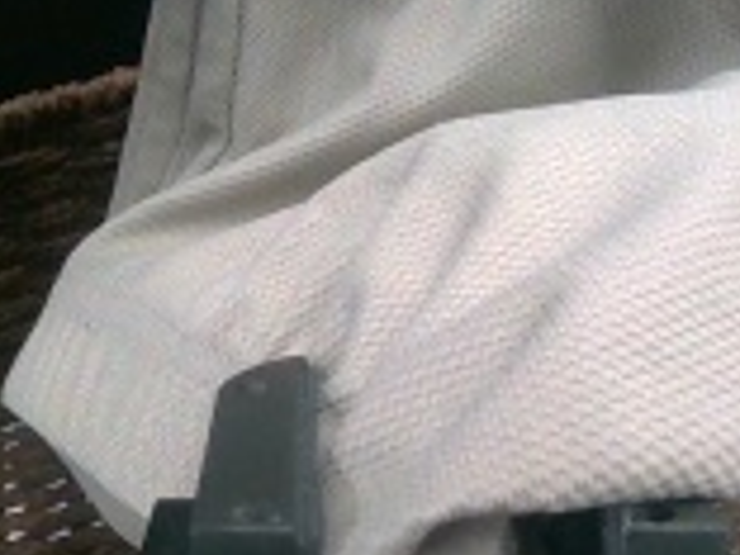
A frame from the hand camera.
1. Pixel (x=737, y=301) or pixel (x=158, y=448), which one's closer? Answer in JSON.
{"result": "pixel (x=737, y=301)"}
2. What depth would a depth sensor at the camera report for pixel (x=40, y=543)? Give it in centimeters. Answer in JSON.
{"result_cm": 31.1}
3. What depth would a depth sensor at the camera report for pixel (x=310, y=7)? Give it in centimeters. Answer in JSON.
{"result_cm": 15.5}
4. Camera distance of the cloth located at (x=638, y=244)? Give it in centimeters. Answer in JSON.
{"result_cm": 8.8}
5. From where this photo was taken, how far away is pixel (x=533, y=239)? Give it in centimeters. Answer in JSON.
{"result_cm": 9.2}
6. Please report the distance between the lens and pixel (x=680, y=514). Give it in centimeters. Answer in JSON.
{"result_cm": 7.6}
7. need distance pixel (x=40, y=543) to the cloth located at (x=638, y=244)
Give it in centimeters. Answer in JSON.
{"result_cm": 26.9}
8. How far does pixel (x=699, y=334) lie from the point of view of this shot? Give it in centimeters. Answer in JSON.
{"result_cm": 8.3}
